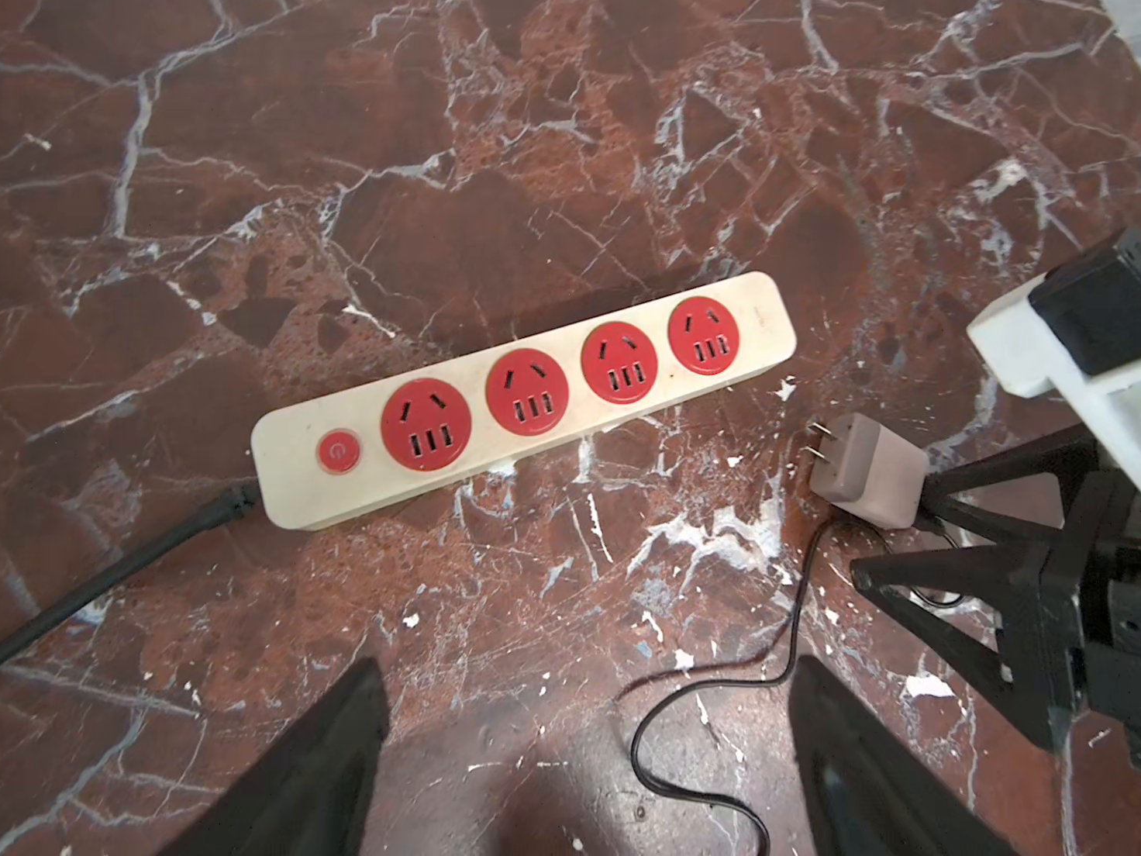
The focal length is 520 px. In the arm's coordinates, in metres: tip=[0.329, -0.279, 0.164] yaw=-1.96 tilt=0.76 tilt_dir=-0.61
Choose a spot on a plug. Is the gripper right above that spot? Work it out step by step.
Plug: at (869, 473)
Going straight down, the gripper lands at: (517, 597)
Error right in the image ≈ 0.169 m
Error up in the image ≈ 0.052 m
Image right, in the arm's axes = (cos(yaw), sin(yaw)) = (cos(-1.96), sin(-1.96)) = (-0.379, -0.925)
Image up, in the arm's axes = (-sin(yaw), cos(yaw)) = (0.925, -0.379)
Move = error right × image right + error up × image up = 0.169 × (-0.379, -0.925) + 0.052 × (0.925, -0.379) = (-0.016, -0.176) m
Goal = tip + move = (0.329, -0.279) + (-0.016, -0.176) = (0.313, -0.455) m
Length of the move = √((-0.016)² + (-0.176)²) = 0.177 m
Lined up (within 0.02 m)? 0.177 ≥ 0.02, so no
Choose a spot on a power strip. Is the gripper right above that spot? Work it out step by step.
Power strip: at (352, 450)
Going straight down, the gripper lands at: (517, 597)
Error right in the image ≈ -0.071 m
Error up in the image ≈ 0.057 m
Image right, in the arm's axes = (cos(yaw), sin(yaw)) = (cos(-1.96), sin(-1.96)) = (-0.379, -0.925)
Image up, in the arm's axes = (-sin(yaw), cos(yaw)) = (0.925, -0.379)
Move = error right × image right + error up × image up = -0.071 × (-0.379, -0.925) + 0.057 × (0.925, -0.379) = (0.080, 0.044) m
Goal = tip + move = (0.329, -0.279) + (0.080, 0.044) = (0.409, -0.235) m
Length of the move = √(0.080² + 0.044²) = 0.091 m
Lined up (within 0.02 m)? 0.091 ≥ 0.02, so no
